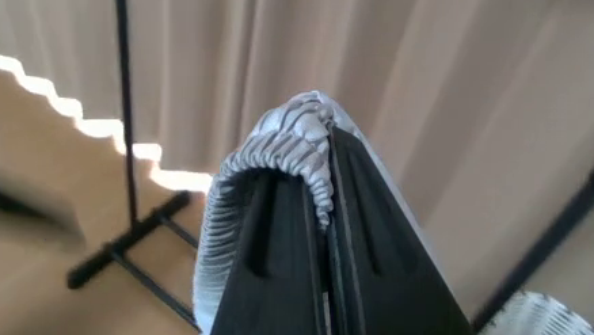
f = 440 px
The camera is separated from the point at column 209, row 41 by 35.1 inches.
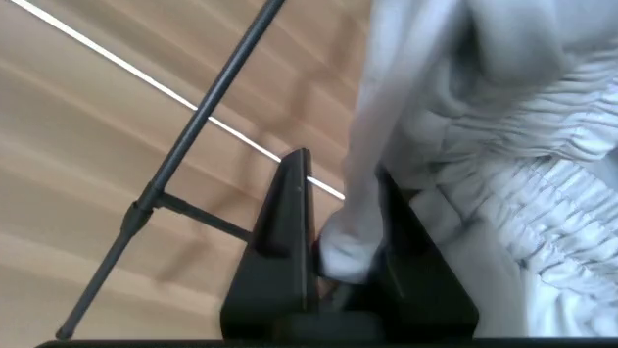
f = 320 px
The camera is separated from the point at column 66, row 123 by 23.1 inches.
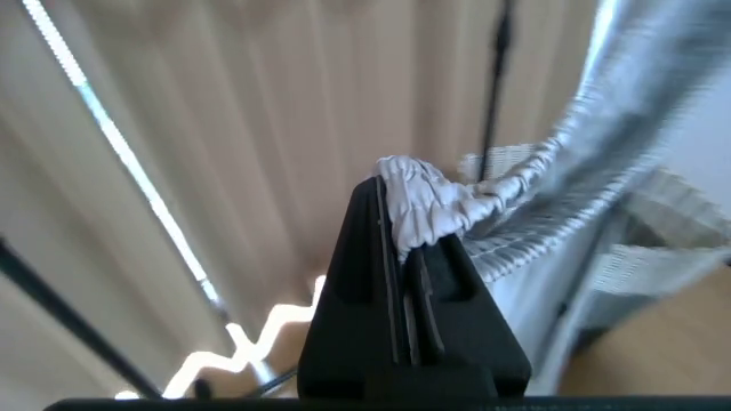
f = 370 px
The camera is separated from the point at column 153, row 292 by 33.1 inches.
